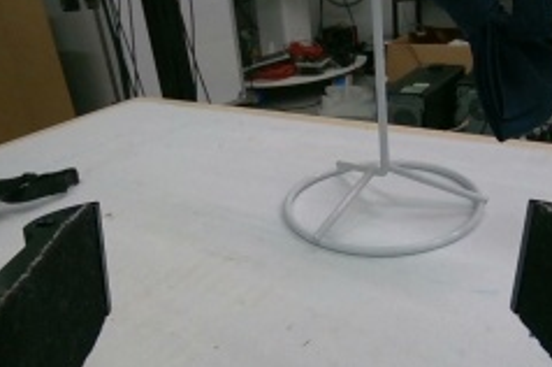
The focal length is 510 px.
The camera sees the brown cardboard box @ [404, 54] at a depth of 101.3 inches.
